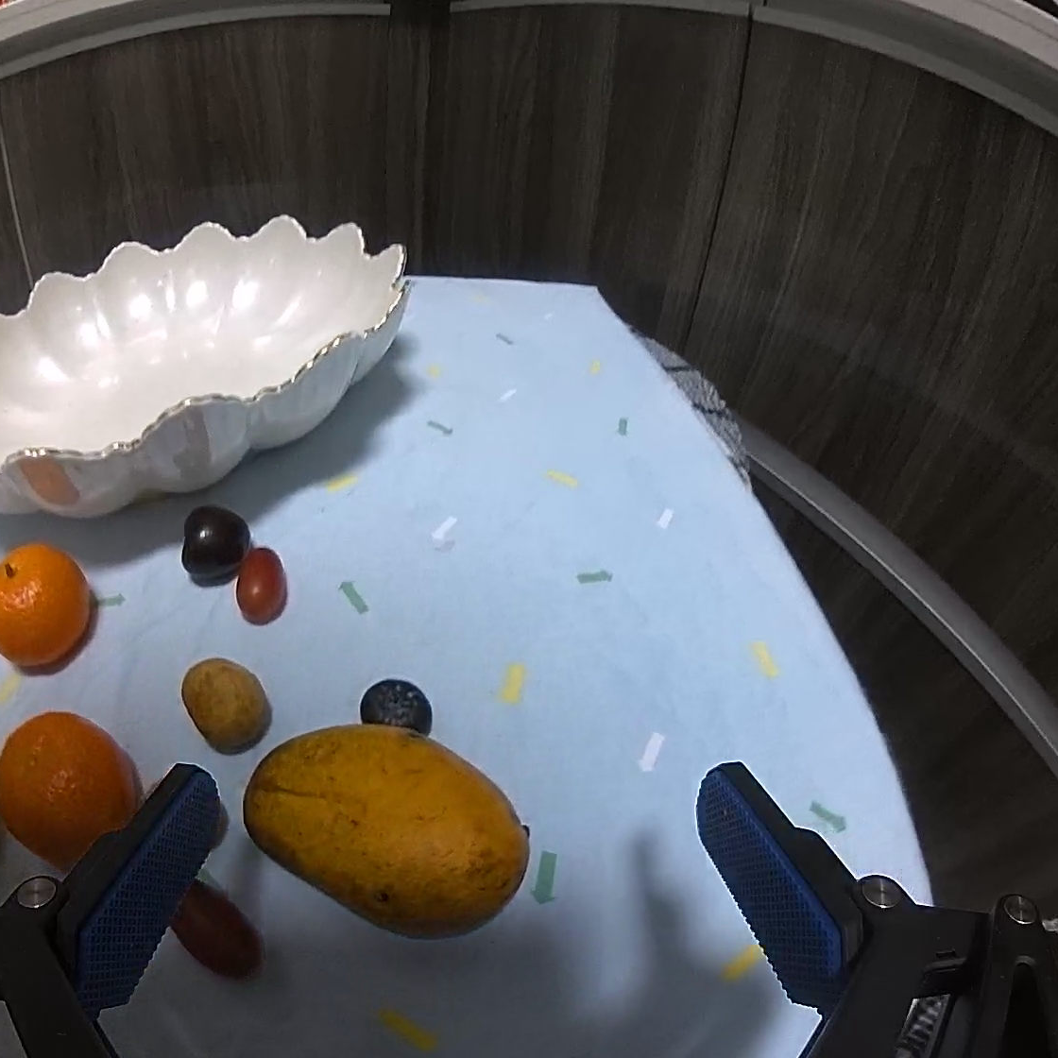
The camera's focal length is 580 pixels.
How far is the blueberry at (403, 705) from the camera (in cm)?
17.4
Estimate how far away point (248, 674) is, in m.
0.166
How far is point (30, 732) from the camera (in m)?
0.129
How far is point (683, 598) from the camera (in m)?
0.208
